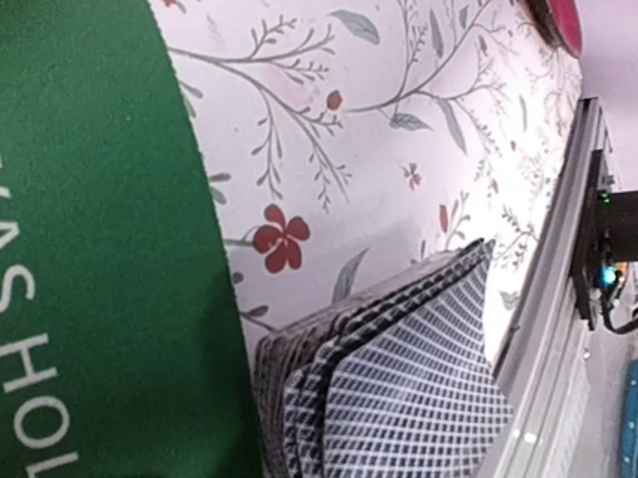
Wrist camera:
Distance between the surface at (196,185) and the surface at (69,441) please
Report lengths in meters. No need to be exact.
approx 0.06 meters
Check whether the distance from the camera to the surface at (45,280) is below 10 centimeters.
yep
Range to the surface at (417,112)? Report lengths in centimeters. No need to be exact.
18 centimeters or so.
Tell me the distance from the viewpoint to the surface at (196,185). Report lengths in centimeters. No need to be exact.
11 centimeters, roughly.
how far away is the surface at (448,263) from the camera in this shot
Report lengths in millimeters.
About 134 millimeters.
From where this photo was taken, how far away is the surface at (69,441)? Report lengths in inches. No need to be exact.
The depth is 3 inches.
